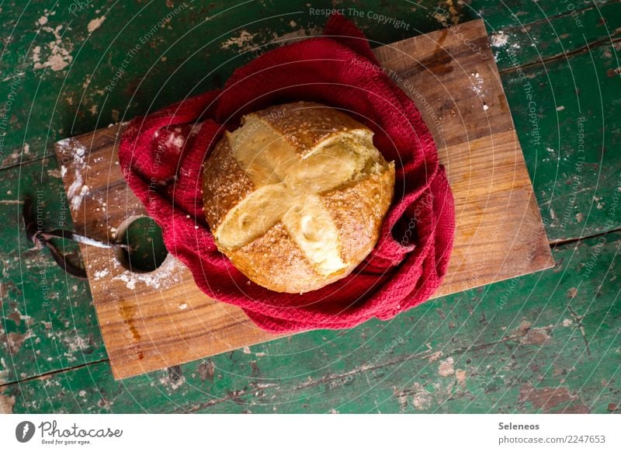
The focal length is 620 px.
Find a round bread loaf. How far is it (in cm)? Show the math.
Position in the image: (297, 195)
Endpoints: (234, 263), (362, 125)
Size in pixels = √((362 - 234)² + (263 - 125)²) = 188 px
True size ≈ 18.4 cm
Depth = focal length × true size / size in pixels = 620 × 18.4 / 188 = 60.7 cm
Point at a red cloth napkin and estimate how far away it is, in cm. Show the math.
Position in the image: (335, 85)
Endpoints: (137, 118), (452, 241)
Size in pixels = √((452 - 137)² + (241 - 118)²) = 338 px
True size ≈ 36.3 cm
Depth = focal length × true size / size in pixels = 620 × 36.3 / 338 = 66.6 cm
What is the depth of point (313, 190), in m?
0.592
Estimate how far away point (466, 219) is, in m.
0.712
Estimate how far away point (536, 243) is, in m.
0.709
